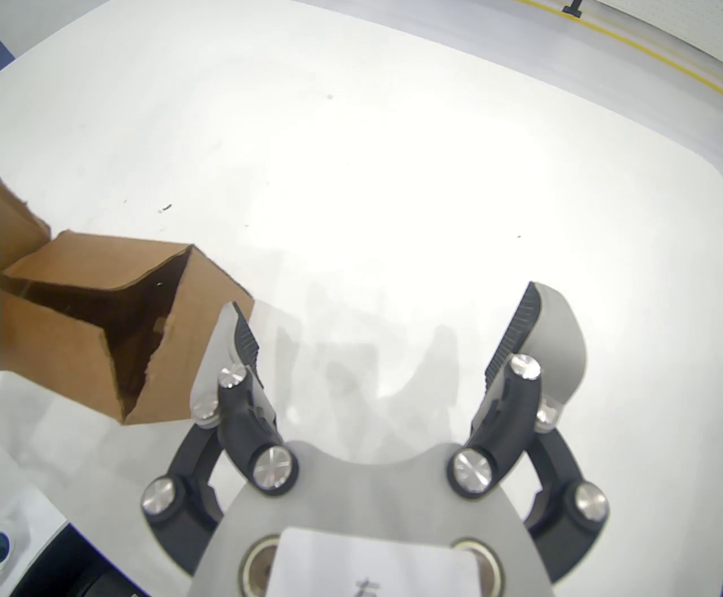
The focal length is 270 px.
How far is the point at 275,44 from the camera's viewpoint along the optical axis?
0.345 metres

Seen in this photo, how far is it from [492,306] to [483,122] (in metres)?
0.217

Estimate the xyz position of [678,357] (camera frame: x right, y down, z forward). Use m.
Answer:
(0.239, 0.058, 0.201)

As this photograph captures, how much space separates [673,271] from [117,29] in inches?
30.30

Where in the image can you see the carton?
(85, 317)

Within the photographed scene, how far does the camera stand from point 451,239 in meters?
0.234

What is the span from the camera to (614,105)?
56.69 inches

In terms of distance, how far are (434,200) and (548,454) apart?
0.708 feet

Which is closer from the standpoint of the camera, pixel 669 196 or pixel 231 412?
pixel 231 412

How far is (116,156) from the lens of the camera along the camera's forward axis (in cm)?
25.4

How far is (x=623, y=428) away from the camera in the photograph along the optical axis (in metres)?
0.179

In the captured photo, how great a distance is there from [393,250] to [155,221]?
0.209 m

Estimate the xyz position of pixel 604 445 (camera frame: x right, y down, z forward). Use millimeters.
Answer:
(155, 108, 174)

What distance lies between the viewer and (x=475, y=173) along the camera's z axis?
10.53 inches

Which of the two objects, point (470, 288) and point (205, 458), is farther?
point (470, 288)

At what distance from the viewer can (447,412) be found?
0.586ft

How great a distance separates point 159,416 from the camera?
0.123 m

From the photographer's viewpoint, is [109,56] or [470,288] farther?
[109,56]
